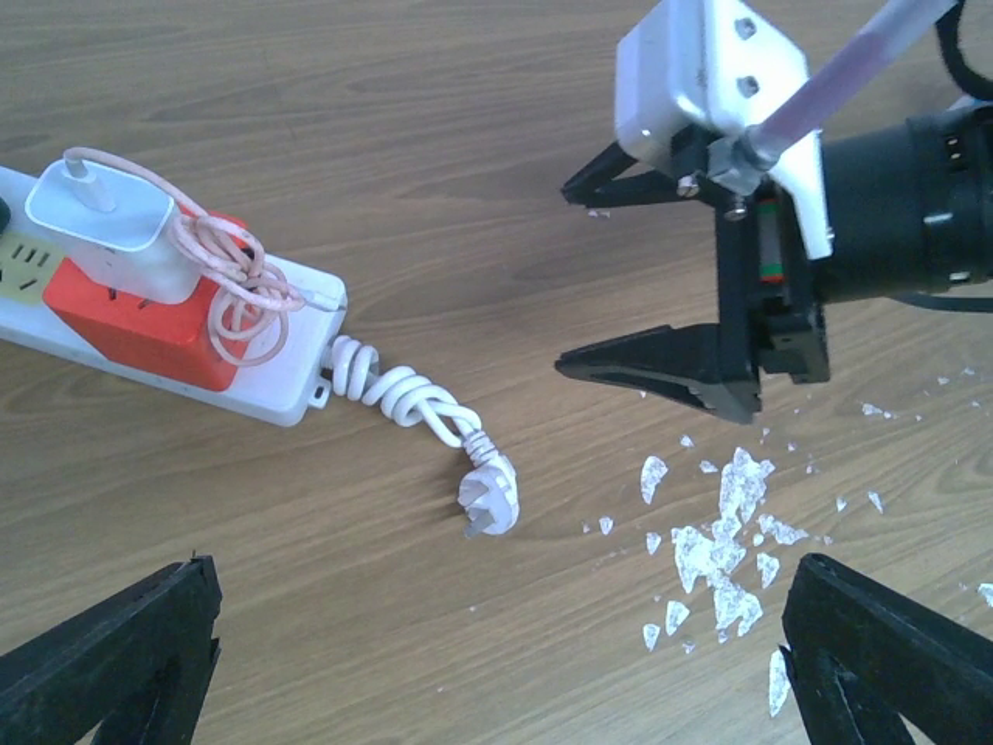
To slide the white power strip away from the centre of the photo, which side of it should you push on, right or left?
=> Right.
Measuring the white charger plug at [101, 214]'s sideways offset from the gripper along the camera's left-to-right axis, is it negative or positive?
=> Negative.
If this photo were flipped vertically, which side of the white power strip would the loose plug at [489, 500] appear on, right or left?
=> Right.
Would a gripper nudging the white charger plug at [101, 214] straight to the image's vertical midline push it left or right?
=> Right.
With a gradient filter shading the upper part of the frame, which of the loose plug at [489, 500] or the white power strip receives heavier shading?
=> The white power strip.
